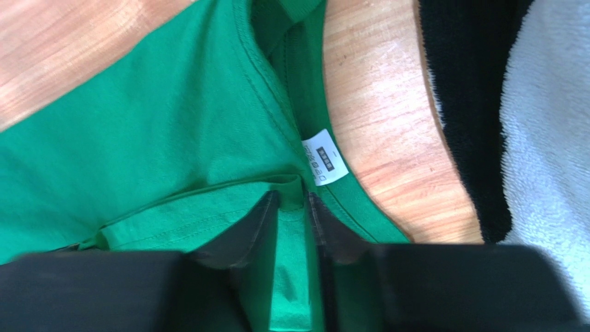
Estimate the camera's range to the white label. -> Its depth is about 156 millimeters.
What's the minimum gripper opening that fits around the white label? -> It's about 17 millimeters across.
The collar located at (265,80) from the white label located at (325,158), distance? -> ~50 millimeters
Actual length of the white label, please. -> Somewhere around 27 millimeters.
